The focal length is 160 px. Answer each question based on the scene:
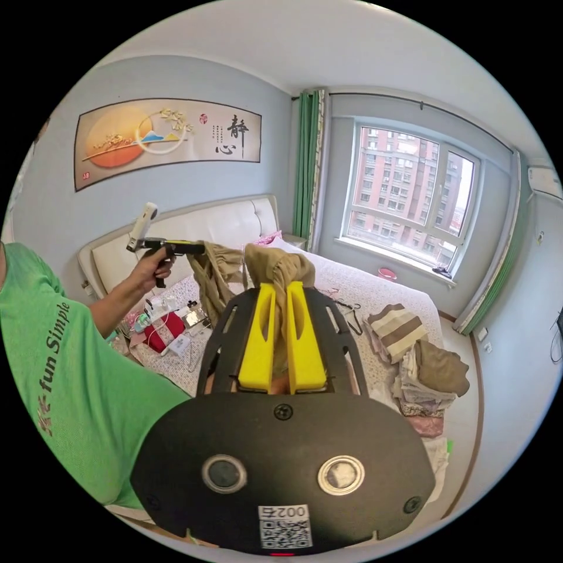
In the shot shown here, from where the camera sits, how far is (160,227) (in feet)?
3.927

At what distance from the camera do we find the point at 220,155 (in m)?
1.454

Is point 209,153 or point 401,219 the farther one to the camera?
point 401,219

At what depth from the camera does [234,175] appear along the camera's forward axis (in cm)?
170.6

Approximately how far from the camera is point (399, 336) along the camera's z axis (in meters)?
0.844

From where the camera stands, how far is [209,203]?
1.510 meters

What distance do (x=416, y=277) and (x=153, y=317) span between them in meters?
3.002

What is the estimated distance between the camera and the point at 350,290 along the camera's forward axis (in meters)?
1.453

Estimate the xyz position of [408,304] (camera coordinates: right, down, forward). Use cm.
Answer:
(112.0, 16.3, 123.1)

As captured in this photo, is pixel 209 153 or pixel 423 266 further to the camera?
pixel 423 266

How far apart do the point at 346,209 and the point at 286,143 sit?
143.6cm

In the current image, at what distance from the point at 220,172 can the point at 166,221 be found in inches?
34.10

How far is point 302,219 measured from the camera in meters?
2.441

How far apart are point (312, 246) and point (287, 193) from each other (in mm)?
995

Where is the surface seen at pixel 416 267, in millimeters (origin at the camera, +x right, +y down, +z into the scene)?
(1742, -254, 1756)

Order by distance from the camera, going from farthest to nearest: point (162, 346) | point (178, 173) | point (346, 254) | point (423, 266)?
point (346, 254)
point (423, 266)
point (178, 173)
point (162, 346)

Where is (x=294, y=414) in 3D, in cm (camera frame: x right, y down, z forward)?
(0.3, 4.1, 4.4)

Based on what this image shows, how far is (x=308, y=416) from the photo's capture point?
0.043 meters

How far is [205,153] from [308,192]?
4.933 feet

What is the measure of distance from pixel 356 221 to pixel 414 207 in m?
0.901

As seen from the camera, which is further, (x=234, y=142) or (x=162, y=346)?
(x=234, y=142)

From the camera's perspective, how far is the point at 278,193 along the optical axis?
2.338 meters

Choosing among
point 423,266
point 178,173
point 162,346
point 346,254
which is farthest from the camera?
point 346,254
